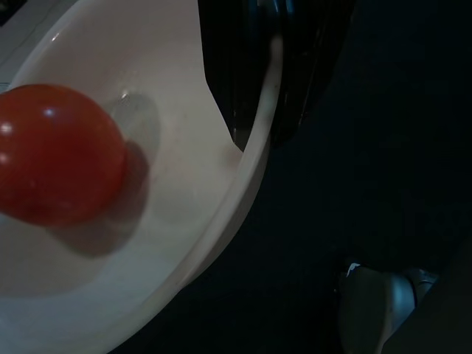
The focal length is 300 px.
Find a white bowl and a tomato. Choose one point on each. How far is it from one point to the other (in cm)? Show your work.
White bowl: at (82, 287), depth ≈ 11.6 cm
Tomato: at (63, 150), depth ≈ 12.4 cm
Difference across the image ≈ 5.5 cm
Depth difference = 12.4 − 11.6 = 0.8 cm
Straight-line distance = √(difference across the image² + depth difference²) = √(5.5² + 0.8²) = 5.6 cm
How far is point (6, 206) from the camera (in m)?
0.11
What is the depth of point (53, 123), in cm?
12.4
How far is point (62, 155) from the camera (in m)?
0.12
